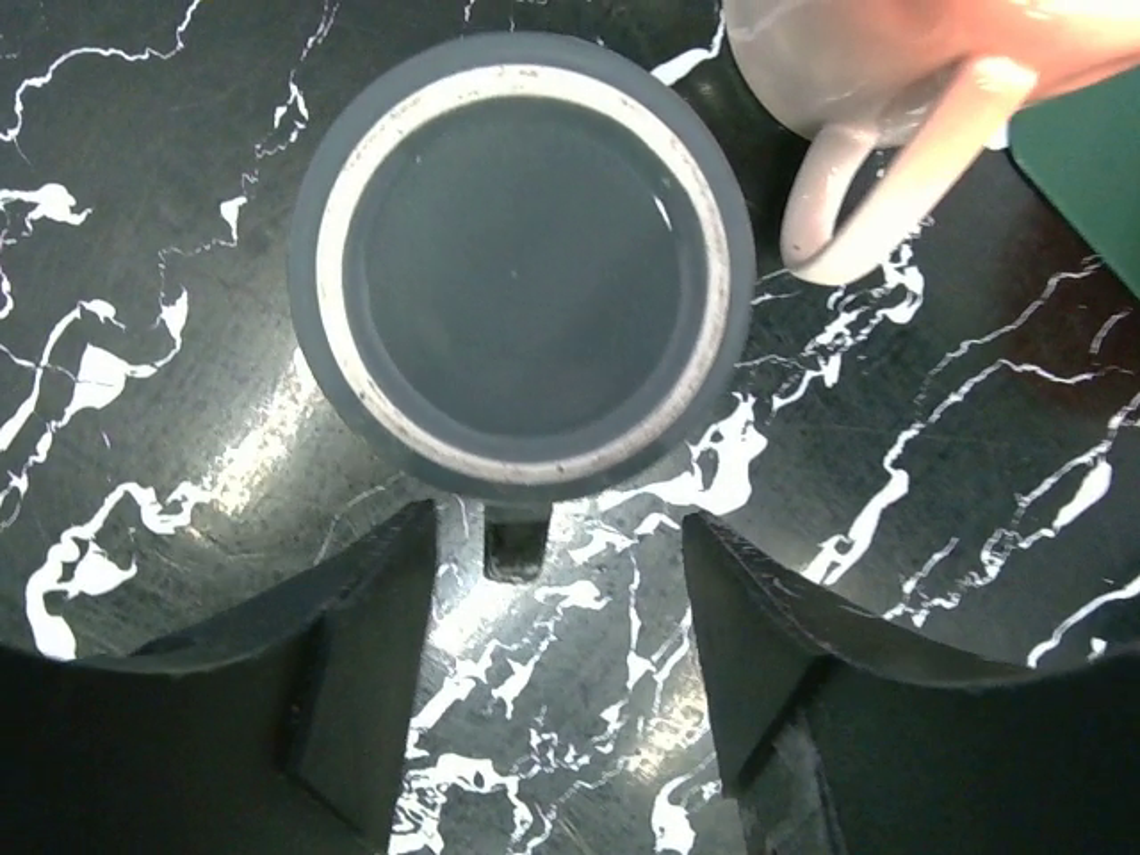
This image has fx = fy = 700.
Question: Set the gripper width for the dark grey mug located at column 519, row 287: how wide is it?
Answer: approximately 0.08 m

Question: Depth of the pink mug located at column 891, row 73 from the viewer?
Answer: approximately 0.14 m

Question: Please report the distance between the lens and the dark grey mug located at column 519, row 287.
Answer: approximately 0.12 m

